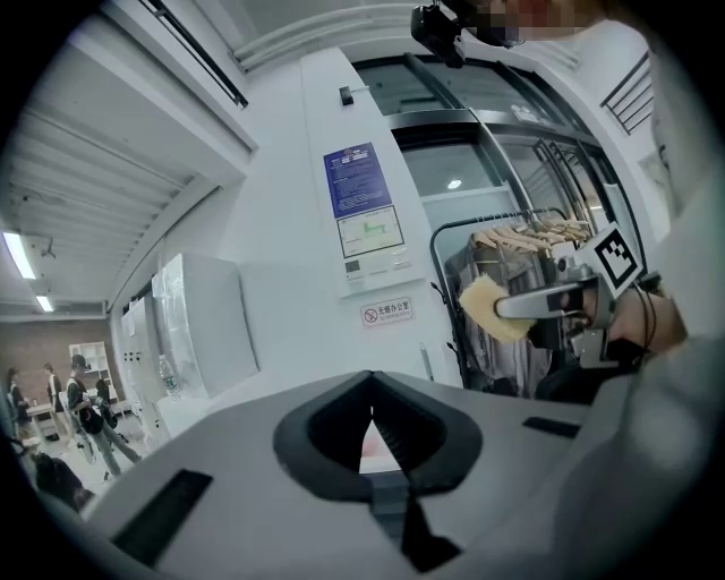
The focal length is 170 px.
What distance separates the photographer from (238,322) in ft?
2.69

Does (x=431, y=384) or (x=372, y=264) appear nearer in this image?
(x=431, y=384)

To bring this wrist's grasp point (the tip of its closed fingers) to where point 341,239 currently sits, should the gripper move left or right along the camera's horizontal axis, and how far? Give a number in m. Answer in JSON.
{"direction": "left", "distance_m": 0.121}

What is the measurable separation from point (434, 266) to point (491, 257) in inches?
11.19

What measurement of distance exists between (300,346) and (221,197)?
1283 mm

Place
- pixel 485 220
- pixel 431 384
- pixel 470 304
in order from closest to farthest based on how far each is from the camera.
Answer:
1. pixel 431 384
2. pixel 470 304
3. pixel 485 220

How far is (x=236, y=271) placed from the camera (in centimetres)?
88.8

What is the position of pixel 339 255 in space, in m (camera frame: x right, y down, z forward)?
(-0.122, -0.165, 0.815)

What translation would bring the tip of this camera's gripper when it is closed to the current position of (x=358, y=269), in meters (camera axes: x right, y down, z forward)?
(-0.036, -0.149, 0.686)

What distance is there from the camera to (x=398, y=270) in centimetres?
76.8

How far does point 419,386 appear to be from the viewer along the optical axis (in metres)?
0.08

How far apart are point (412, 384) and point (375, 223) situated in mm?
801

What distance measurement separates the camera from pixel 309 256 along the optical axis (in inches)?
34.19

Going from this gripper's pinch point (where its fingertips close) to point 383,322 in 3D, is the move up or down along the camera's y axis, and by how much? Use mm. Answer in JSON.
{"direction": "down", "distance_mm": 106}

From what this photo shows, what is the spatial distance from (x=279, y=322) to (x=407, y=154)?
64.97 inches

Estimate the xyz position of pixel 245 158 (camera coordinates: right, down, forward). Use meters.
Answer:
(-0.905, -1.000, 0.948)

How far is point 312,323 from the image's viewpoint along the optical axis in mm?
852

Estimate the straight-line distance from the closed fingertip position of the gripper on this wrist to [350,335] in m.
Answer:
0.74

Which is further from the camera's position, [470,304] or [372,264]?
[372,264]

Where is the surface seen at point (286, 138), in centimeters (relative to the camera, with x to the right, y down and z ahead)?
(-57.8, -111.2, 95.0)

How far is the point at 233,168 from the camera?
0.85 meters

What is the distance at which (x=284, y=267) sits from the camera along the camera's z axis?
2.901 feet

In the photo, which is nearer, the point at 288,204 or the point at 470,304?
the point at 470,304

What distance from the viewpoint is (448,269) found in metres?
0.94

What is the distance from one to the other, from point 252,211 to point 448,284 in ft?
4.06

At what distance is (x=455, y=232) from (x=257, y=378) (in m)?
1.33

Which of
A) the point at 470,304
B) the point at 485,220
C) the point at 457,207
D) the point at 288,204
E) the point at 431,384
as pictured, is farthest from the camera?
the point at 457,207
